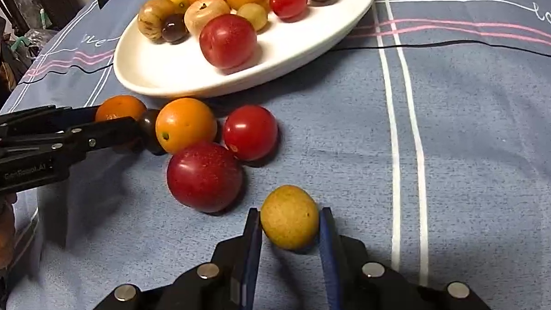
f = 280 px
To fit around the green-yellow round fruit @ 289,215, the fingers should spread 2.3 centimeters.
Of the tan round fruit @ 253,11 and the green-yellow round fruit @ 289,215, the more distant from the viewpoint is the tan round fruit.
